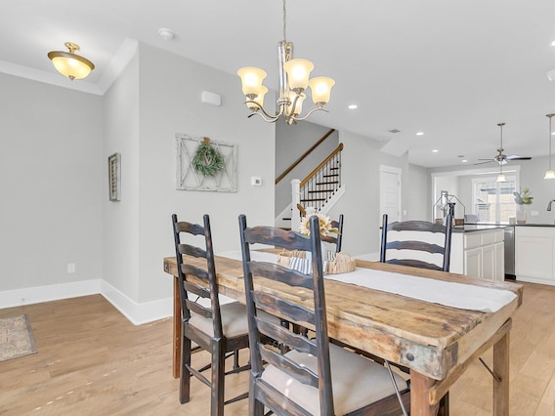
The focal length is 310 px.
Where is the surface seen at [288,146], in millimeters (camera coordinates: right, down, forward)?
(246, -1282, 6546)

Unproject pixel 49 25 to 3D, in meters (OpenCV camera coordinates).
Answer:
(-2.03, -1.62, 2.87)

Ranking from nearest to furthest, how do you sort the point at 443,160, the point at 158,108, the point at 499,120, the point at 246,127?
the point at 158,108 < the point at 246,127 < the point at 499,120 < the point at 443,160

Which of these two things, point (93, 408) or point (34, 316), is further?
point (34, 316)

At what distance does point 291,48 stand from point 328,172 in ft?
14.4

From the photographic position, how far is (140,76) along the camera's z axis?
10.2 feet

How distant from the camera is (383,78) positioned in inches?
148

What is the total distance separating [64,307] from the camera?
3.60m

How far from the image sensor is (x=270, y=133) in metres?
4.05

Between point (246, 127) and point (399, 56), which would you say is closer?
point (399, 56)

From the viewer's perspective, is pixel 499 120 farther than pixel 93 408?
Yes

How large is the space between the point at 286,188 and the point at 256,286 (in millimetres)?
5283

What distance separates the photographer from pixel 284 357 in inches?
43.5

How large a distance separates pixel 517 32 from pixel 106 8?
3530mm

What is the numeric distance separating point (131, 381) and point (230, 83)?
122 inches

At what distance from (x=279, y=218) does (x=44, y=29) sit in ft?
14.2

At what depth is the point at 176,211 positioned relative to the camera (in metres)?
3.34

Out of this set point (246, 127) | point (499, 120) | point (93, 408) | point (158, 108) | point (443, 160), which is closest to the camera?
point (93, 408)

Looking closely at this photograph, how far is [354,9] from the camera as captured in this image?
2.48m

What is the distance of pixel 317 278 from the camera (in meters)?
0.91

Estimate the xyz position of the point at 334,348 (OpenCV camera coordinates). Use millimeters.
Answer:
(237, 577, 1273)

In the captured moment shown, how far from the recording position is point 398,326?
2.89ft

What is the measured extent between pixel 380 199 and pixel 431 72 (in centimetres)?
342
